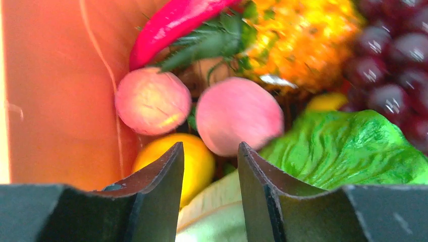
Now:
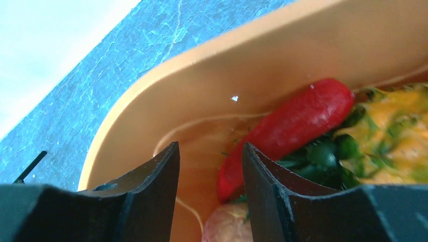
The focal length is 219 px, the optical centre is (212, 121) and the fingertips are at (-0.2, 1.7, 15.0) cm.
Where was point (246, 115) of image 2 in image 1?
out of view
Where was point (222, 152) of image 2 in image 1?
[143, 14]
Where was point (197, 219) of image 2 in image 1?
[110, 77]
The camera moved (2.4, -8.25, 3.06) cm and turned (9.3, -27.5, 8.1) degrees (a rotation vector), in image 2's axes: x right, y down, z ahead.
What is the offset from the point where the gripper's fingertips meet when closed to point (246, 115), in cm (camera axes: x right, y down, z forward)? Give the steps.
Match in image 1: out of view, so can't triangulate
Depth by eye ≈ 16.5 cm
Right of the camera = (x - centre x) · depth / focal length = (246 - 212) · 16.5 / 219 = 2.6 cm
Down from the camera = (y - centre y) · depth / focal length = (115 - 121) · 16.5 / 219 = -0.5 cm
From the fingertips = (right, down, depth) - fingertips = (2.6, -0.5, 16.5) - (-0.2, 1.7, 15.0) = (2.8, -2.2, 1.5) cm
Between the fingers? no
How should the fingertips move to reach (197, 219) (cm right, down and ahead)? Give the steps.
Match in image 1: (110, 77)
Lens distortion: small
Corrected for the turn = (110, 77) rotated by (-9.3, 27.5, -8.1) degrees = (220, 122)
Parallax in y = 122 - 219 = -97 px
Pixels from centre = 122 - 121 = 1 px
Depth = (focal length · move down - pixels from centre · move ahead) / parallax = (219 · (-8.25) - 1 · 3.06) / (-97) = (-1806.75 - 3.06) / (-97) = -1809.81 / (-97) = 18.7 cm
Right of the camera = (x - centre x) · depth / focal length = (197 - 212) · 18.7 / 219 = -1.3 cm
Down from the camera = (y - centre y) · depth / focal length = (219 - 121) · 18.7 / 219 = 8.4 cm
From the fingertips = (right, down, depth) - fingertips = (-1.3, 8.4, 18.7) - (-0.2, 1.7, 15.0) = (-1.1, 6.7, 3.7) cm
Between the fingers? no
